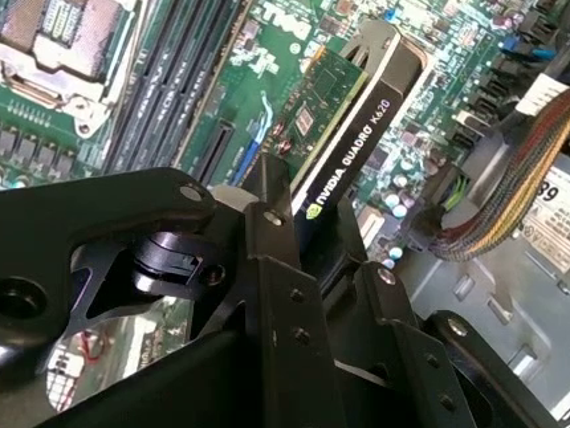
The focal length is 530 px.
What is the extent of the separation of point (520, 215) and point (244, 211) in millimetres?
166

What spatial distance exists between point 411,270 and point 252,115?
5.38 inches

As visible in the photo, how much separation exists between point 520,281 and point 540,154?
0.198ft

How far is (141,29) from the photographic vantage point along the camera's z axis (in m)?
0.26

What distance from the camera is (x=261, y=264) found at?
0.10 meters

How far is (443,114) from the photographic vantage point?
30.0cm

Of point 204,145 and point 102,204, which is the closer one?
point 102,204

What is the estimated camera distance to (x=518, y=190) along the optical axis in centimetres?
23.7

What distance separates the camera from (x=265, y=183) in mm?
134

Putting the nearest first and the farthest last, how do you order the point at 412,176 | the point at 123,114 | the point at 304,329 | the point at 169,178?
the point at 304,329, the point at 169,178, the point at 123,114, the point at 412,176

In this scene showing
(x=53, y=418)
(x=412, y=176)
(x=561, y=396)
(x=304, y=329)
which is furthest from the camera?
(x=412, y=176)

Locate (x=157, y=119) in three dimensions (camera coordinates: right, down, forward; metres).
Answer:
(-0.069, -0.050, 0.280)

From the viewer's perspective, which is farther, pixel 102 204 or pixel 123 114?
pixel 123 114

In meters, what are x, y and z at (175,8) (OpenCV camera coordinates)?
(-0.054, -0.101, 0.258)

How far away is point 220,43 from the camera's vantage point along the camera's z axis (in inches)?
10.55

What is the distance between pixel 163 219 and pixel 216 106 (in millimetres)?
193

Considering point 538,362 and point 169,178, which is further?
point 538,362

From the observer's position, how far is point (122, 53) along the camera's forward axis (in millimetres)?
263

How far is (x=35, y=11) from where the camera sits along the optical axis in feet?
0.82

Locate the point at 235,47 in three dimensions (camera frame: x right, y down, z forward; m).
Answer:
(-0.026, -0.086, 0.270)

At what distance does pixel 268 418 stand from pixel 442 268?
25.5 centimetres

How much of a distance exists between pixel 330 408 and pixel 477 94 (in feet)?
0.86

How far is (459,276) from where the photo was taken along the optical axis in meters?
0.29
